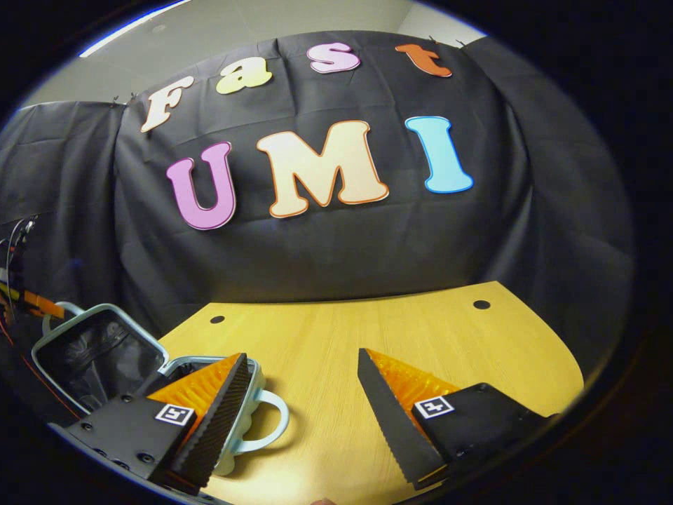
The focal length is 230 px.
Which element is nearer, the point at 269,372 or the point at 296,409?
the point at 296,409

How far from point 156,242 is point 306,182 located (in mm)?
673

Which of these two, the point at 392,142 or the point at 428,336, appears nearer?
the point at 428,336

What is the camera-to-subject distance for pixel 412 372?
0.12m

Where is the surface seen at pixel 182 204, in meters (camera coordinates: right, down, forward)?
(-0.555, -0.209, 0.660)

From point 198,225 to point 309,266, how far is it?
43.3 cm

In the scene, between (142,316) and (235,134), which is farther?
(142,316)

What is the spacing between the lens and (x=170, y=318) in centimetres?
79.3

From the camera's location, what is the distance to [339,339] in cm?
52.7

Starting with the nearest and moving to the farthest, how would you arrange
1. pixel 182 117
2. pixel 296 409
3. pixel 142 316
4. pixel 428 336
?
pixel 296 409, pixel 428 336, pixel 182 117, pixel 142 316

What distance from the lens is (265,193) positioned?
0.65m

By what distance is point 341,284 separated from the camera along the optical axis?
717 mm

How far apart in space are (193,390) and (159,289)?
38.45 inches

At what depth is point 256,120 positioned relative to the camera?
600 millimetres

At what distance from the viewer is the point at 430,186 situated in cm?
60.8

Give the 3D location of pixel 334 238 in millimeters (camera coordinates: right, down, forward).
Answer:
(-5, -49, 675)

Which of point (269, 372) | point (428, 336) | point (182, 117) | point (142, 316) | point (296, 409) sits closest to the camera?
point (296, 409)

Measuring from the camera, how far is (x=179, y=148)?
616 mm

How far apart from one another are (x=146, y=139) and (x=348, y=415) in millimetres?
1310

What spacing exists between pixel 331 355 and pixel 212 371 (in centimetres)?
41.4

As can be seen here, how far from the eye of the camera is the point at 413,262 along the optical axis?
67.8 cm

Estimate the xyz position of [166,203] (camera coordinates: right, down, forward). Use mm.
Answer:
(-646, -225, 661)

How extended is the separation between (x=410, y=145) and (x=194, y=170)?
738 millimetres
